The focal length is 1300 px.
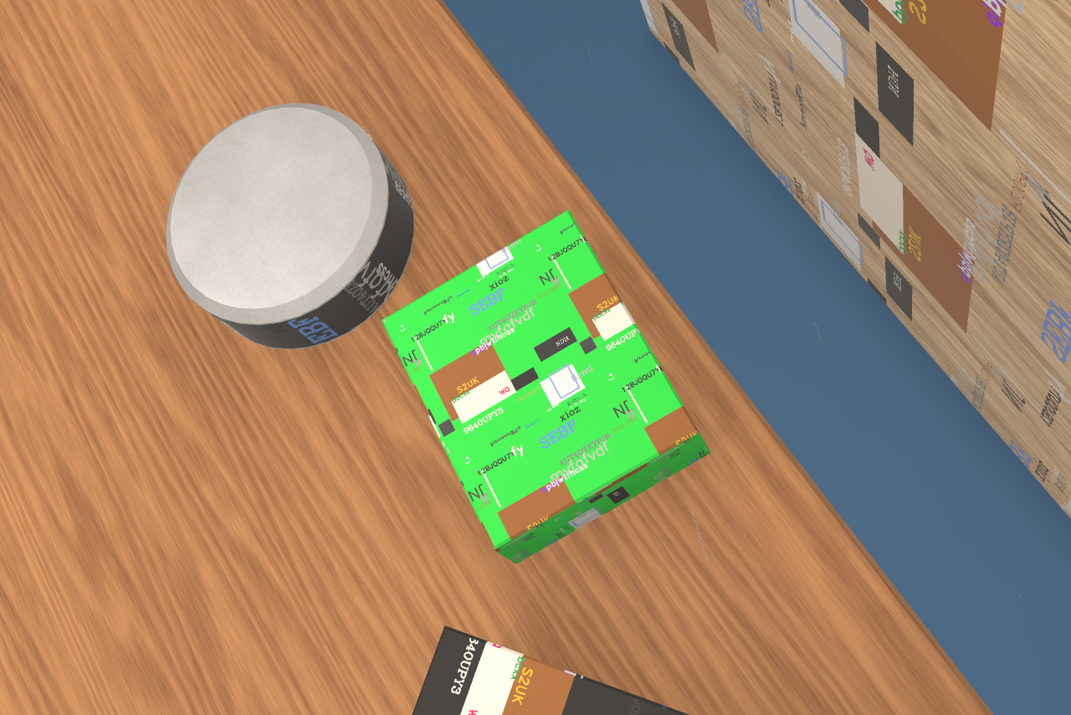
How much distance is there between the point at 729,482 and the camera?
417 millimetres

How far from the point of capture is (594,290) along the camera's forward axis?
1.381 ft

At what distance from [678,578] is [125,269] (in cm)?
24.8

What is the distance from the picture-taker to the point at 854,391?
3.683 ft

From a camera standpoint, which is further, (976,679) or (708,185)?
(708,185)

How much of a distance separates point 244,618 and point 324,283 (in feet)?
0.39

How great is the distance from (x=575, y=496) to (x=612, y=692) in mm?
69

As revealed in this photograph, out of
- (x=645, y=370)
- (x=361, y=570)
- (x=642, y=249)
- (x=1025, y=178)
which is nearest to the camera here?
(x=645, y=370)

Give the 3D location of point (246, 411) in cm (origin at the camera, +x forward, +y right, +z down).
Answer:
(47.2, -10.5, 2.0)

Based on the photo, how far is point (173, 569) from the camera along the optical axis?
0.46 meters

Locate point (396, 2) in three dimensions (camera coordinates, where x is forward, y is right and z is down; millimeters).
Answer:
(512, -55, -139)

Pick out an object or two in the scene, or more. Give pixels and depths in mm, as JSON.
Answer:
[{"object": "box", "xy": [542, 389], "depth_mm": 415}]

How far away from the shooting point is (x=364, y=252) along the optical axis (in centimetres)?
44.2

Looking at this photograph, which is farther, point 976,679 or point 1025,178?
point 976,679

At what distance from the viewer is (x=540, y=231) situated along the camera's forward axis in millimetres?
433

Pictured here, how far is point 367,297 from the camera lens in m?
0.46

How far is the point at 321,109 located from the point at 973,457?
77.5 centimetres

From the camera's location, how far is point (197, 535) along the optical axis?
46.1 cm
